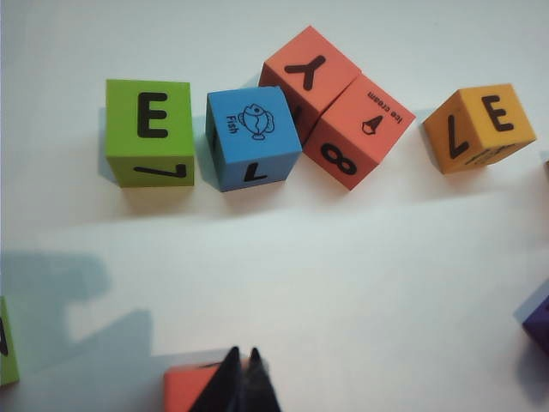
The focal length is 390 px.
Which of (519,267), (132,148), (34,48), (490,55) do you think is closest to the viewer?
(132,148)

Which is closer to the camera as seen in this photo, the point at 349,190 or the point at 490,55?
the point at 349,190

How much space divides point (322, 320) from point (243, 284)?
6.0cm

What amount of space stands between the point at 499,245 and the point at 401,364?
13.0 cm

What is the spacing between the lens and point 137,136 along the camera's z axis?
0.748 feet

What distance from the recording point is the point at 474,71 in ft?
1.22

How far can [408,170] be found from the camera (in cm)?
32.0

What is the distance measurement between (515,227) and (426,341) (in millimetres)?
128

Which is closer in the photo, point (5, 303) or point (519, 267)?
point (5, 303)

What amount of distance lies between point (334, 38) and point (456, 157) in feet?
0.49

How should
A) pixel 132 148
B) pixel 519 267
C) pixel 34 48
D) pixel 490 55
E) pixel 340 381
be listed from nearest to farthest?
pixel 132 148, pixel 340 381, pixel 34 48, pixel 519 267, pixel 490 55

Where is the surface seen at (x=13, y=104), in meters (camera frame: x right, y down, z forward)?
(-0.186, -0.071, 0.270)

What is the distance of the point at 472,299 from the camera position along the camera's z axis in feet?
0.96

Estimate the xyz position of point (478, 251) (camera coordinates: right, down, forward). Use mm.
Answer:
(155, 35, 309)

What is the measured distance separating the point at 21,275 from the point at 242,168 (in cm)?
14.9

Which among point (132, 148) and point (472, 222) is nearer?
point (132, 148)

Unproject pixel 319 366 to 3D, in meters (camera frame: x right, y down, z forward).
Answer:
(0.025, 0.105, 0.256)

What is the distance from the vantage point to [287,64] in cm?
26.6

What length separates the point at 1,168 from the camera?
25.5cm

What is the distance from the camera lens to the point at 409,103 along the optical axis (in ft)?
1.13

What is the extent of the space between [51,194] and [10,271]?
0.05 meters

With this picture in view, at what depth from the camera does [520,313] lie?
299 mm

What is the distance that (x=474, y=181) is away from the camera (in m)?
0.33
